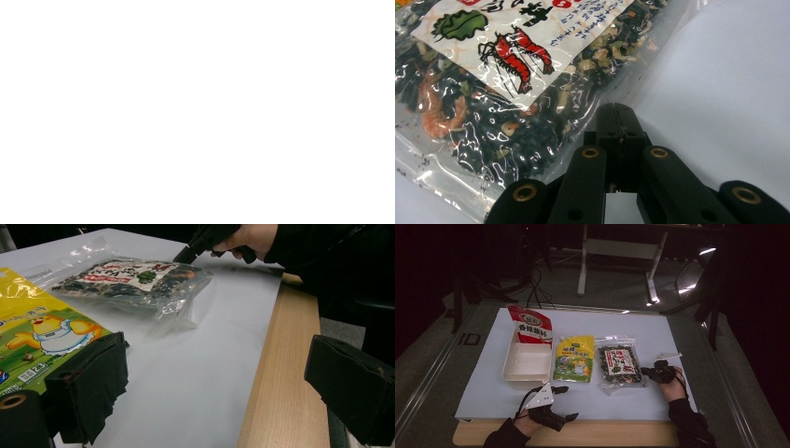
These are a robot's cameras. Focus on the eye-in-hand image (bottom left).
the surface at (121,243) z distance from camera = 474 mm
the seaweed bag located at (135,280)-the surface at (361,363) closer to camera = the surface at (361,363)
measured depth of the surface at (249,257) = 368 mm
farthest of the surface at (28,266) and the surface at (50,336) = the surface at (28,266)
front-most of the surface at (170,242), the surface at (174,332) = the surface at (174,332)
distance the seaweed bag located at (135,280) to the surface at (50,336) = 129 mm
